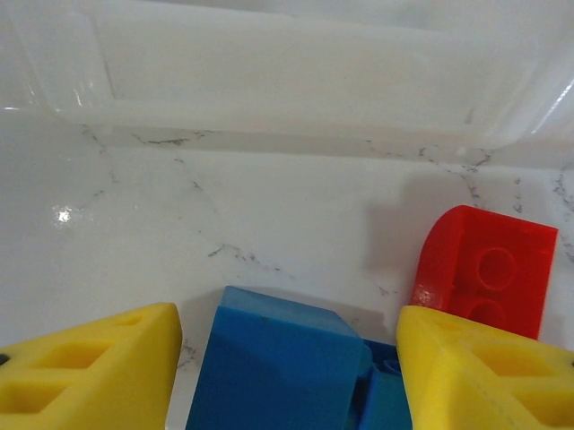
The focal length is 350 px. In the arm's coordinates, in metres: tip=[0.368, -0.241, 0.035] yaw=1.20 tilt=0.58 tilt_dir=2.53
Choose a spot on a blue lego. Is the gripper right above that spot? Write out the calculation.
Blue lego: at (269, 358)
Spot straight below the gripper: (289, 322)
Gap right in the image ~ -0.006 m
Gap up in the image ~ -0.007 m
Image right, in the arm's axes = (cos(yaw), sin(yaw)) = (cos(1.20), sin(1.20)) = (0.362, 0.932)
Image up, in the arm's axes = (-sin(yaw), cos(yaw)) = (-0.932, 0.362)
Move = gap right * image right + gap up * image up = -0.006 * (0.362, 0.932) + (-0.007) * (-0.932, 0.362) = (0.004, -0.008) m
New position = tip + move = (0.368, -0.241) + (0.004, -0.008) = (0.372, -0.249) m
Distance to move = sqrt(0.004**2 + (-0.008)**2) = 0.009 m
Lined up (within 0.02 m)? 0.009 < 0.02, so yes
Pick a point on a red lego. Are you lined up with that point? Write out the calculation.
Red lego: at (489, 270)
Spot straight below the gripper: (289, 322)
Gap right in the image ~ 0.060 m
Gap up in the image ~ 0.014 m
Image right, in the arm's axes = (cos(yaw), sin(yaw)) = (cos(1.20), sin(1.20)) = (0.362, 0.932)
Image up, in the arm's axes = (-sin(yaw), cos(yaw)) = (-0.932, 0.362)
Move = gap right * image right + gap up * image up = 0.060 * (0.362, 0.932) + 0.014 * (-0.932, 0.362) = (0.009, 0.061) m
New position = tip + move = (0.368, -0.241) + (0.009, 0.061) = (0.377, -0.180) m
Distance to move = sqrt(0.009**2 + 0.061**2) = 0.062 m
Lined up (within 0.02 m)? 0.062 >= 0.02, so no
